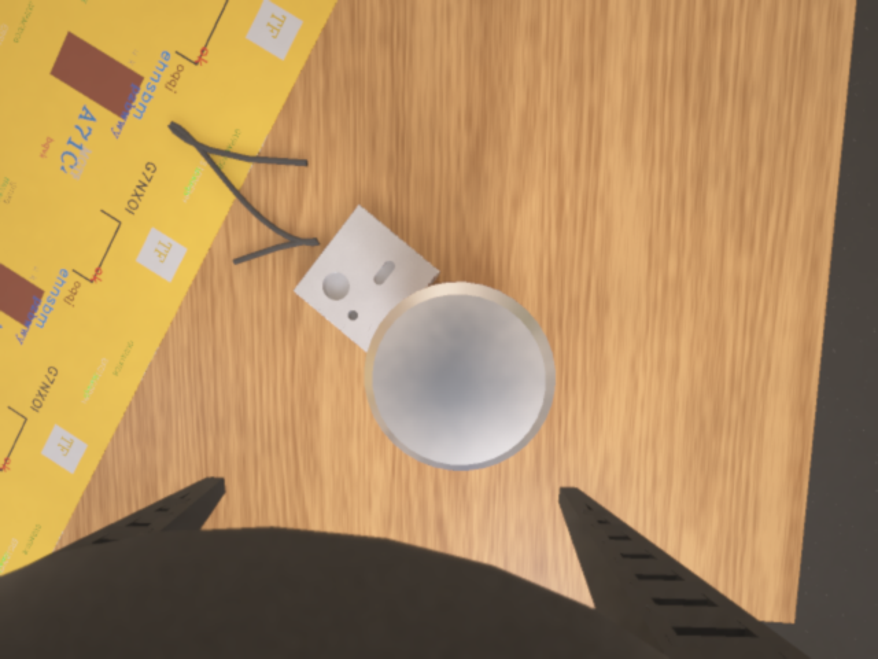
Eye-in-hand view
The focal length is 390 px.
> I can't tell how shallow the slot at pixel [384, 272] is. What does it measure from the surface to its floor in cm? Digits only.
0.4
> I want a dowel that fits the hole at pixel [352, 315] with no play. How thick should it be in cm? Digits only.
0.7
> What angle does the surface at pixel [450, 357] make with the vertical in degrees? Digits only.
90
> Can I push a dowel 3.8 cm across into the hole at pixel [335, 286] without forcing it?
no
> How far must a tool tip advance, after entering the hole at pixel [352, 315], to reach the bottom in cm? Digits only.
0.6
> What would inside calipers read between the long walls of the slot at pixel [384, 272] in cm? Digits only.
0.7
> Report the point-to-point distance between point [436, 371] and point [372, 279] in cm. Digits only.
12.5
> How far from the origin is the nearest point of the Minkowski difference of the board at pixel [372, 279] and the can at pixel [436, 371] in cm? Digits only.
0.6
